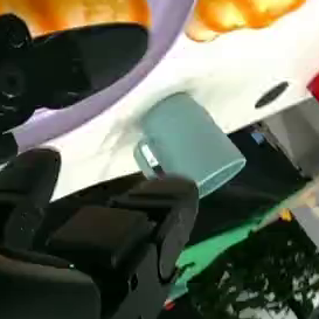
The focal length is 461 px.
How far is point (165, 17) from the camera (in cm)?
31.0
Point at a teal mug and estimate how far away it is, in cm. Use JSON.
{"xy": [190, 150], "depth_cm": 45.2}
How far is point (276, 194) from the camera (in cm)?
111.8
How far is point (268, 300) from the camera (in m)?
4.072
